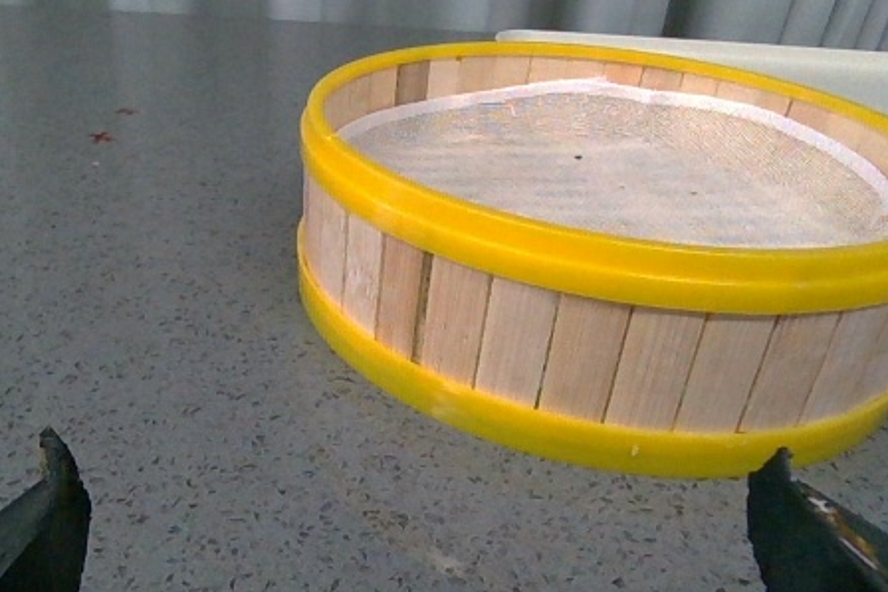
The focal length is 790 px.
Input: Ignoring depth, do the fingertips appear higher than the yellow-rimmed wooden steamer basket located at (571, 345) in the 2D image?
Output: No.
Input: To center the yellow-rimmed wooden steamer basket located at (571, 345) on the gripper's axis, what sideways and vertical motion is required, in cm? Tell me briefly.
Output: Go 5.0 centimetres to the right and 3.5 centimetres down.
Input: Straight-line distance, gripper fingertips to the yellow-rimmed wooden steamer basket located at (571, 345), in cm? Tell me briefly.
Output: Approximately 11.3 centimetres.
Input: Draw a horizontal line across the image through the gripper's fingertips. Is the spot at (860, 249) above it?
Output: Yes.
